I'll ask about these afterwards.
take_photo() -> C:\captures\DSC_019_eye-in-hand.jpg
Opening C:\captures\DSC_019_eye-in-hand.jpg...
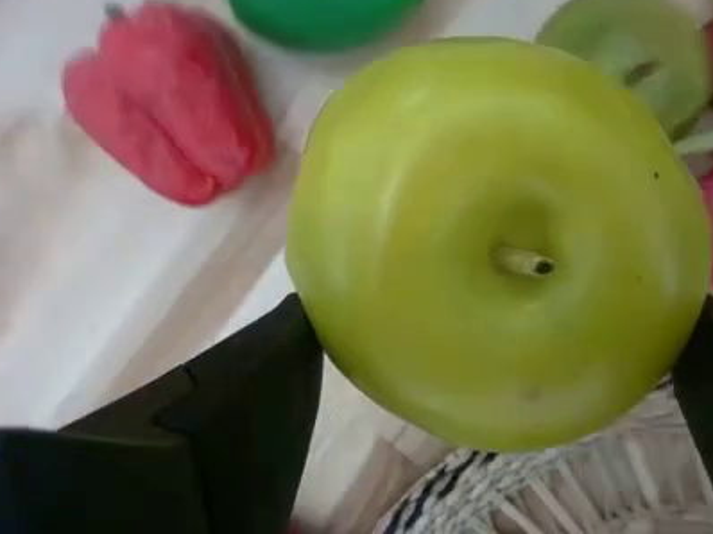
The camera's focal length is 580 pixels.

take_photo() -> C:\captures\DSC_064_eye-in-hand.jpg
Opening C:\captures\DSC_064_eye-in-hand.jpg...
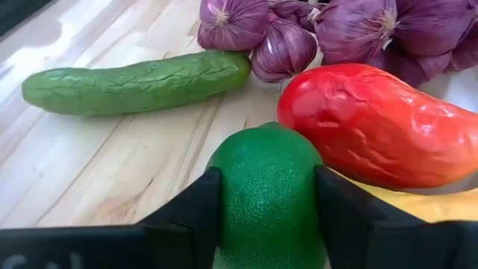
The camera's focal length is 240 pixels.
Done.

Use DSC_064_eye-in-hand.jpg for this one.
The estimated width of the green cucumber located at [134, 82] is 3.5 centimetres.
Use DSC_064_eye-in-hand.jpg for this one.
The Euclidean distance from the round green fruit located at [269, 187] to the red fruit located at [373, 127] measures 7.2 centimetres.
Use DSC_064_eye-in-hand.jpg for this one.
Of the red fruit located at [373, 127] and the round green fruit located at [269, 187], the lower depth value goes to the round green fruit.
